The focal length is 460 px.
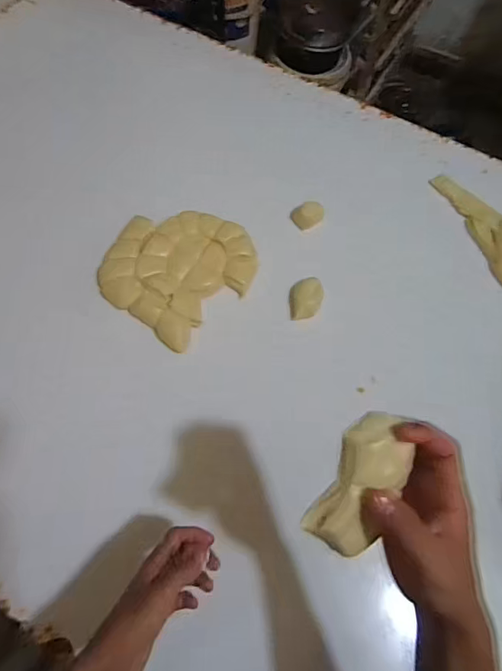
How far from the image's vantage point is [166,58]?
38.60 inches

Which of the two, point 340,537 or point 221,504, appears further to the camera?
point 221,504

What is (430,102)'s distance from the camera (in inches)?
78.17

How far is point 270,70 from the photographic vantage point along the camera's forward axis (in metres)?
0.922

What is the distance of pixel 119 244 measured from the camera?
0.706 meters

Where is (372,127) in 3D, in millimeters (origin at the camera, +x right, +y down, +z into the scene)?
(248, -427, 872)

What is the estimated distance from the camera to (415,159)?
82.7cm

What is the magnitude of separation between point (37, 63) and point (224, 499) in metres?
1.030

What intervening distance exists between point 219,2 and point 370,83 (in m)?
0.647

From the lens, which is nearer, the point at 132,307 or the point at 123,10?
the point at 132,307

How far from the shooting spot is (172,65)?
0.982 metres

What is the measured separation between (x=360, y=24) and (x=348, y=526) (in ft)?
5.263

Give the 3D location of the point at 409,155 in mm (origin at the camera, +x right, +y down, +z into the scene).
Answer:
(304, -350, 833)

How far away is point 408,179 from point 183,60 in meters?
0.591

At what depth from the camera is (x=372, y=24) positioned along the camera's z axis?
4.575 feet

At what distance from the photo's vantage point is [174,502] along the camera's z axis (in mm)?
609

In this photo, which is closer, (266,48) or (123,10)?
(123,10)

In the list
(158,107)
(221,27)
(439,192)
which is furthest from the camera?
(221,27)

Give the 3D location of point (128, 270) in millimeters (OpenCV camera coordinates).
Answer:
(-187, -104, 684)

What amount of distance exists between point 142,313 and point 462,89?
1.946 meters

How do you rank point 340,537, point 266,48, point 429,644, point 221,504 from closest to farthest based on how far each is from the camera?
point 340,537 < point 429,644 < point 221,504 < point 266,48

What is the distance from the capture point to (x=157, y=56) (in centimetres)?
98.5
